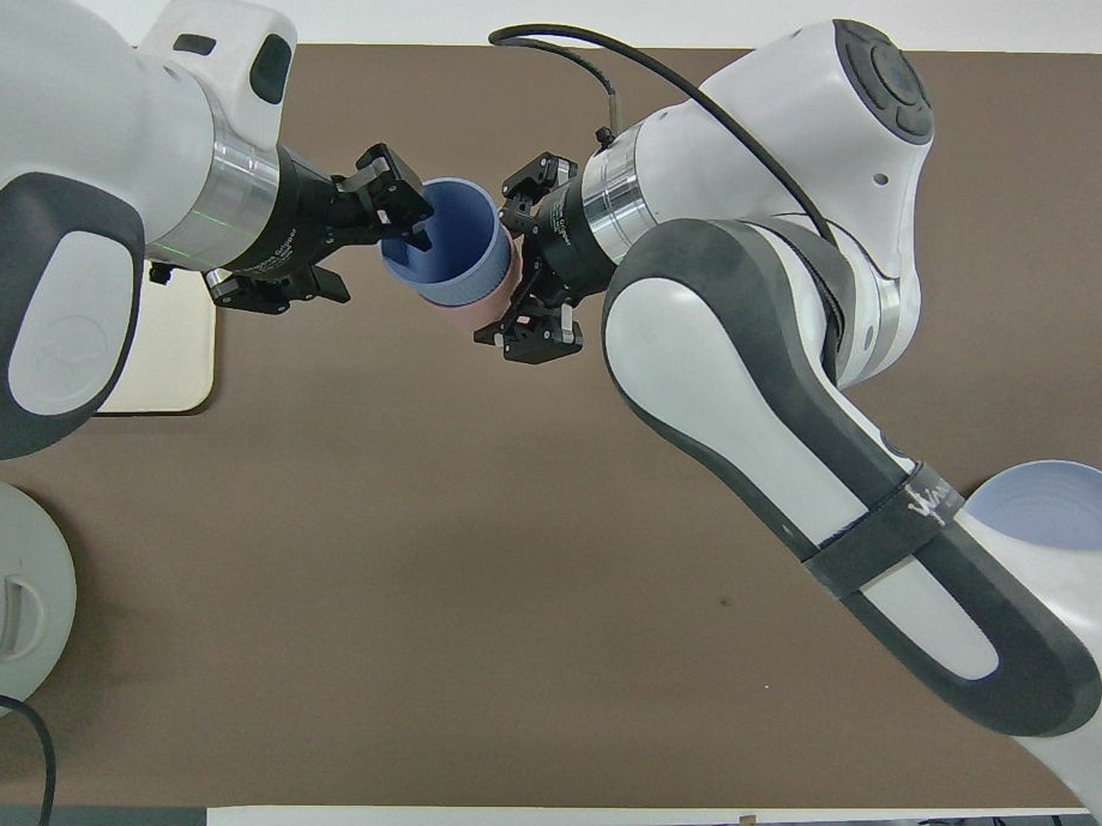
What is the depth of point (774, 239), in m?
0.36
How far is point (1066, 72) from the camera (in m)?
0.90
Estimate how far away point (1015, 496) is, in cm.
84.1
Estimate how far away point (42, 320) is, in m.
0.29
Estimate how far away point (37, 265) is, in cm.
28.1
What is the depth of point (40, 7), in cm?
28.0
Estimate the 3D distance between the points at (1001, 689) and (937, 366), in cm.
61.4
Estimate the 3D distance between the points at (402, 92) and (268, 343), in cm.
30.7
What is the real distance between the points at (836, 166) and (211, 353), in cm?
68.8
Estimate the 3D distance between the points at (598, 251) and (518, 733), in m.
0.54
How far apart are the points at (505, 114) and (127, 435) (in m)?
0.52
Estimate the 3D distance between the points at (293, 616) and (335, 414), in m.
0.21
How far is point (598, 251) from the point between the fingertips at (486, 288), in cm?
16.5
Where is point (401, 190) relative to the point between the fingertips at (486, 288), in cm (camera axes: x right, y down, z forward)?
-3.2, -3.6, -16.2
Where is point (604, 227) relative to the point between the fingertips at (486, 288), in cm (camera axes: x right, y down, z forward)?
8.5, -1.3, -16.7
